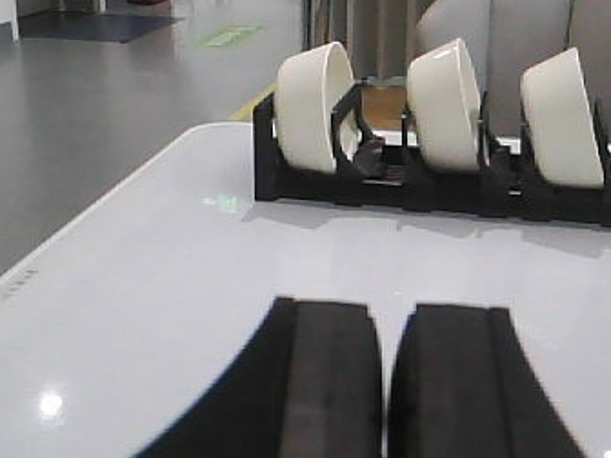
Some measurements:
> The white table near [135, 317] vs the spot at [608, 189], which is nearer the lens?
white table near [135, 317]
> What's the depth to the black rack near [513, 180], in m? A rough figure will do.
0.72
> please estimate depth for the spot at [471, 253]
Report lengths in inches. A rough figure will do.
25
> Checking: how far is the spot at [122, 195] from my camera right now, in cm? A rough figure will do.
77
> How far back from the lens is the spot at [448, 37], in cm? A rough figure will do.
149
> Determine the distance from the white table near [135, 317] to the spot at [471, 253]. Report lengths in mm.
241
